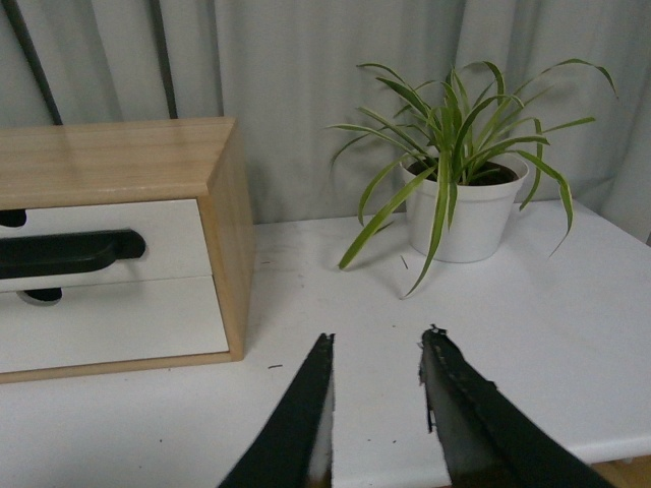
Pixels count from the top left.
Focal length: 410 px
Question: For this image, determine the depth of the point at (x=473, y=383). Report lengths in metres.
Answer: The camera is 0.077 metres from the point at (x=473, y=383).

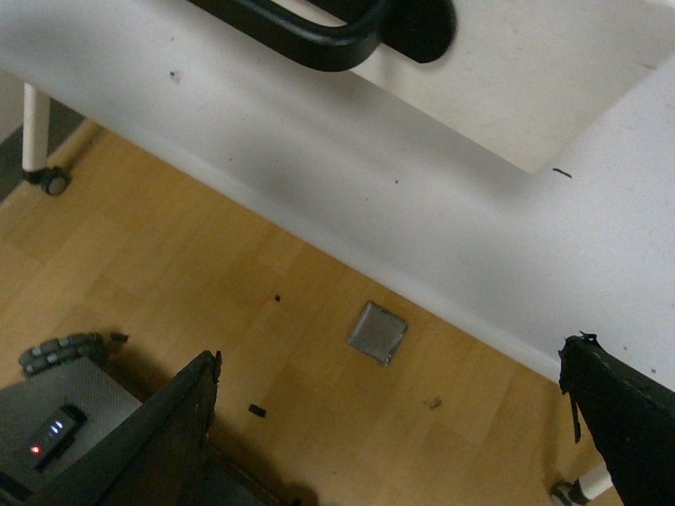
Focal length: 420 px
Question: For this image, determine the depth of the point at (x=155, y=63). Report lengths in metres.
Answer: The camera is 0.320 metres from the point at (x=155, y=63).

